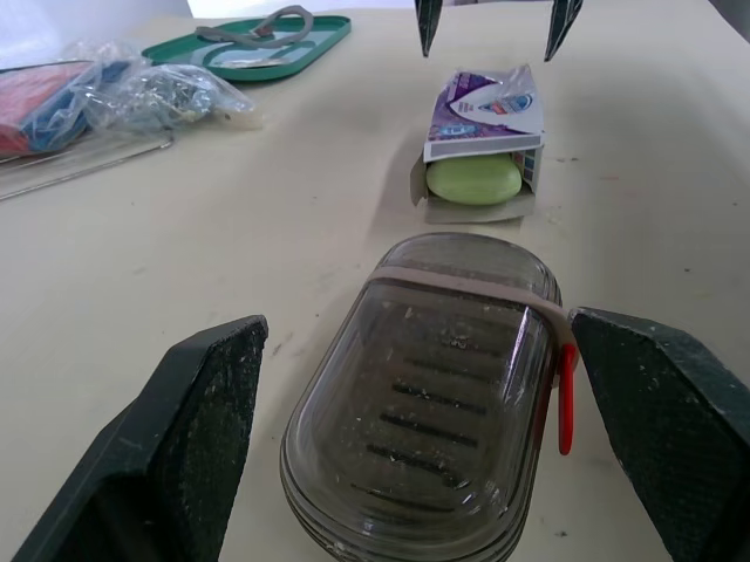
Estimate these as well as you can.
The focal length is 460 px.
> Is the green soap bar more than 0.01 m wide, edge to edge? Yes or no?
yes
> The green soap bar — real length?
0.048 m
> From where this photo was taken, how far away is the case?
0.118 m
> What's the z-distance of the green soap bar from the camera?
0.231 m
